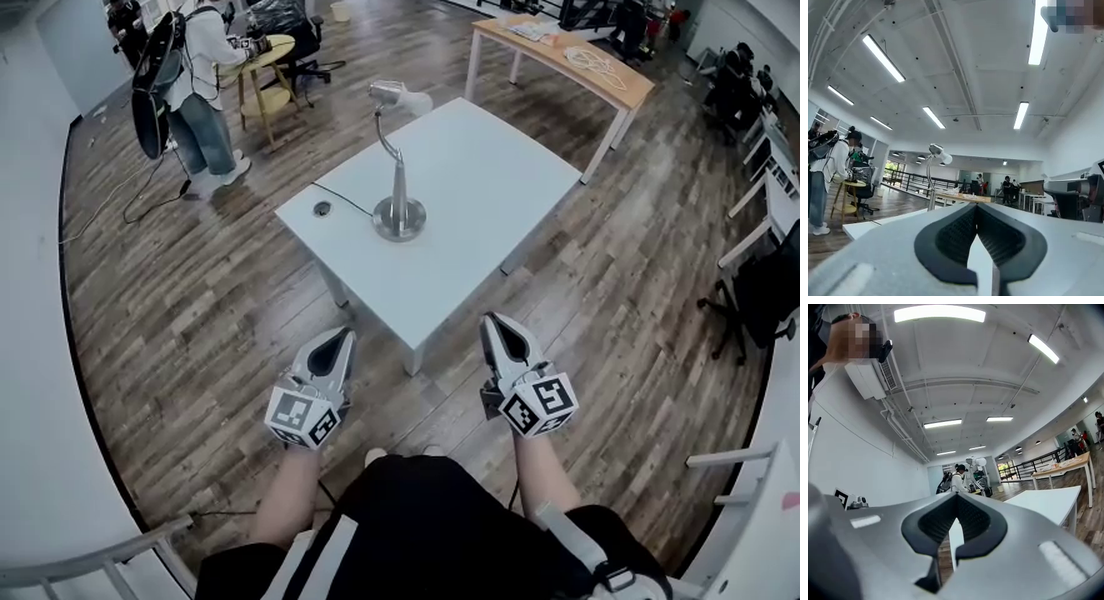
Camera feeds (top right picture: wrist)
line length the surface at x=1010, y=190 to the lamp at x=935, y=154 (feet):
17.4
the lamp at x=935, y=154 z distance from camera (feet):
1.7
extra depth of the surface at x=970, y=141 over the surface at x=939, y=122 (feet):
3.8
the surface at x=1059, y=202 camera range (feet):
0.5
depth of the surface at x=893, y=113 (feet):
17.1
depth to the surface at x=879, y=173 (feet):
17.6
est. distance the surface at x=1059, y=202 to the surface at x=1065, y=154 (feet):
11.6
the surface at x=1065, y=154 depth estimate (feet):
7.1
